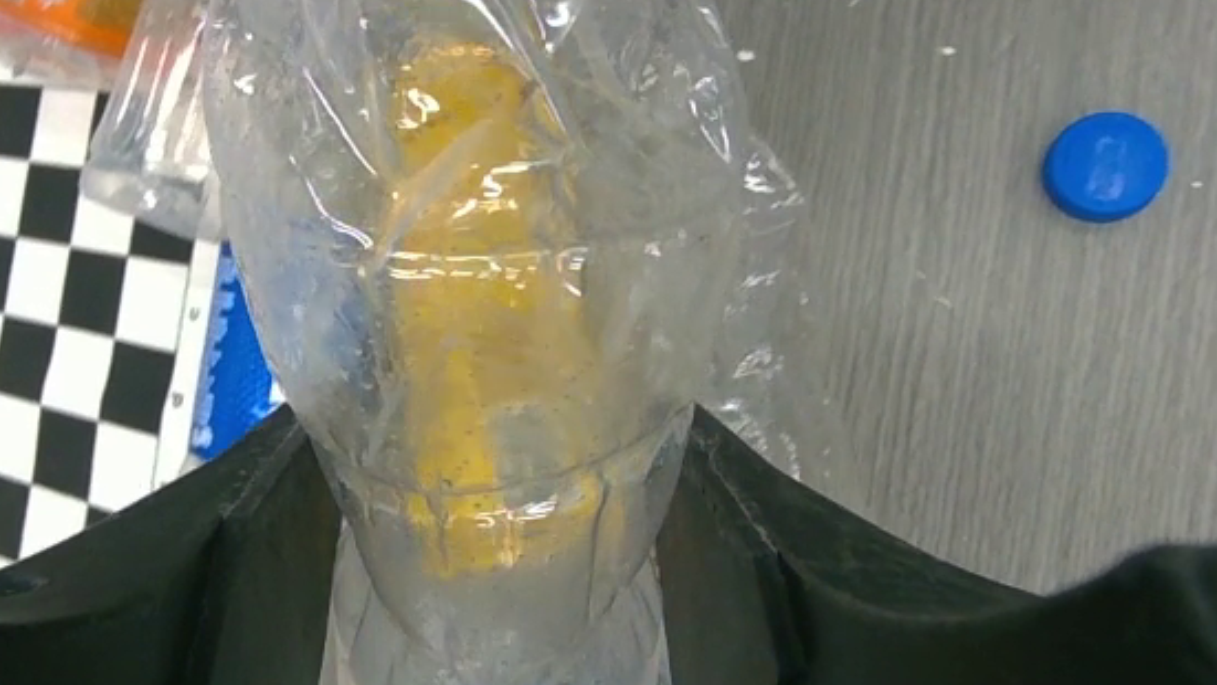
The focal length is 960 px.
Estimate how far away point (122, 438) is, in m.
0.41
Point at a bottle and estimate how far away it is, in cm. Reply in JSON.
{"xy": [473, 100], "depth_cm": 8.8}
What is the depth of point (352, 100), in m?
0.09
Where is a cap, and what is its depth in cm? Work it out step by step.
Location: (1105, 162)
Edges: (1105, 111), (1105, 222)
Size in pixels = 222 - 111 = 111 px
Actual size: about 3.1 cm
Distance from the camera = focal length * actual size / size in pixels = 960 * 3.1 / 111 = 26.8 cm
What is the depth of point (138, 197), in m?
0.35
